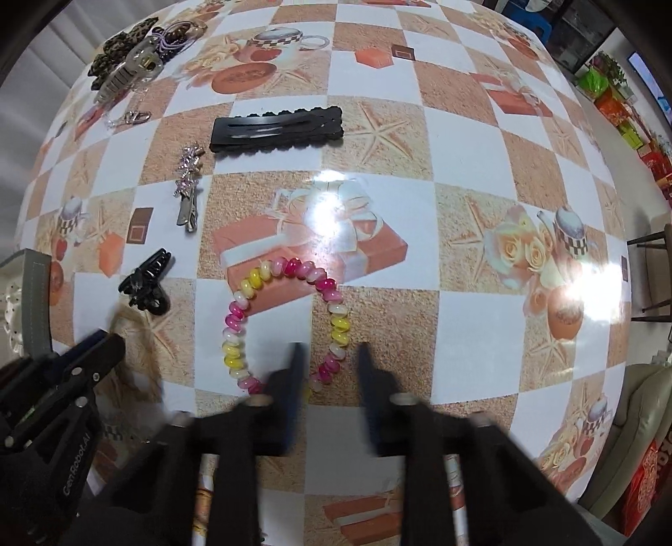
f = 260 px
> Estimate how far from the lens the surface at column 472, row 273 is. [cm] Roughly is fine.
About 13cm.
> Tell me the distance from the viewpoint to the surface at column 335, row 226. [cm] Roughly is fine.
About 13cm.
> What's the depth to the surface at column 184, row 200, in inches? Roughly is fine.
About 5in.
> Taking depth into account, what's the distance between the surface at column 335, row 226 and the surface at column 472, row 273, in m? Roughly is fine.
About 0.08m.
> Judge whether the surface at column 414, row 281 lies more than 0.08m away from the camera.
Yep.
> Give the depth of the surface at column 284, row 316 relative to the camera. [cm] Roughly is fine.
About 13cm.
